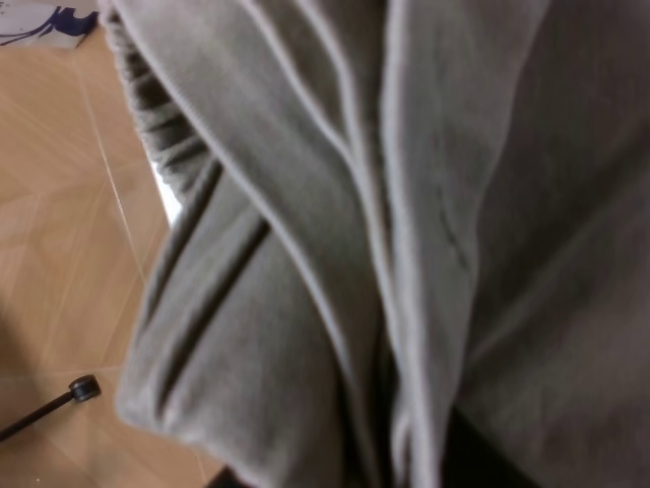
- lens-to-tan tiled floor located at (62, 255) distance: 1.130 meters.
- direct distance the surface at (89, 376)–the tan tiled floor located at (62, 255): 0.232 meters.
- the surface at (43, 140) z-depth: 1.088 meters.
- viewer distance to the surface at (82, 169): 1.069 meters.
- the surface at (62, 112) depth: 1.058 meters.
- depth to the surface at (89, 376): 1.164 meters.
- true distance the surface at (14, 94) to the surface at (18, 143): 0.086 meters.
